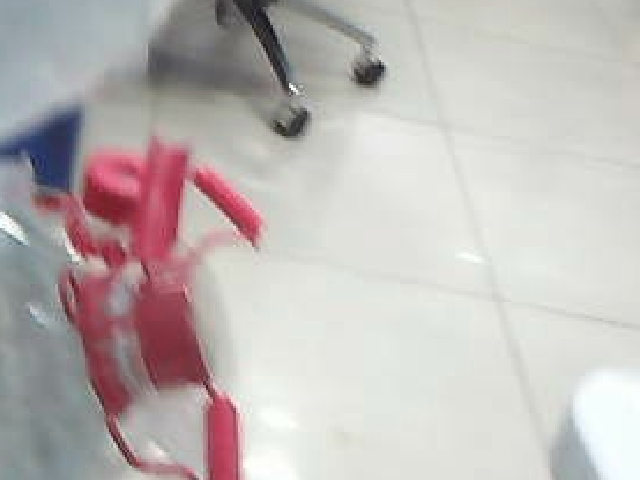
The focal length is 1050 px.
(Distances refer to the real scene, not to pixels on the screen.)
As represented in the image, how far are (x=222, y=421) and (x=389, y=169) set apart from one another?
1150 mm

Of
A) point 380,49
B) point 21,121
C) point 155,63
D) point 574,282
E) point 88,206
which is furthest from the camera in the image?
point 380,49

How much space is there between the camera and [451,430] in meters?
1.247

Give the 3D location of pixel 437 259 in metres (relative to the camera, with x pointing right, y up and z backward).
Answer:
(0.165, -0.027, -1.515)

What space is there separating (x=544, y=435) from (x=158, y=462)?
85.2cm

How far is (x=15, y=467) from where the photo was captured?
1.475 feet

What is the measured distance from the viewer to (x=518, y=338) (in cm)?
141.4

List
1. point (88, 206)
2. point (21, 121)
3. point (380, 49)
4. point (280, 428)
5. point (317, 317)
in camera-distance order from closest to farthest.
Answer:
point (21, 121)
point (88, 206)
point (280, 428)
point (317, 317)
point (380, 49)

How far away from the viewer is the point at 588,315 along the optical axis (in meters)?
1.499

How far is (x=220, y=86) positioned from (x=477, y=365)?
2.251 ft

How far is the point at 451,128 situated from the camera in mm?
1845

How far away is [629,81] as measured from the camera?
219.1 cm

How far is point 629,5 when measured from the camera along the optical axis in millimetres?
2558

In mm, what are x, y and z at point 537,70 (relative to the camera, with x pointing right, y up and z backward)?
(423, 335, -2124)

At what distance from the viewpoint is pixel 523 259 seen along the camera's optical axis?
1.567m

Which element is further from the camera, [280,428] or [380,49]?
[380,49]

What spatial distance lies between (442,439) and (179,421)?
723mm

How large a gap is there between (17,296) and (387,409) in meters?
0.832

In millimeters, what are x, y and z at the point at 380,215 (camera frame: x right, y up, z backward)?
(88, 36, -1567)

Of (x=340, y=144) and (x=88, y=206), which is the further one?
(x=340, y=144)

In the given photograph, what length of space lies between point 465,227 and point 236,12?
1.909ft

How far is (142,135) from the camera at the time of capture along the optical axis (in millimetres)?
1581

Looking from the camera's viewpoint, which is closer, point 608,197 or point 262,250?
point 262,250
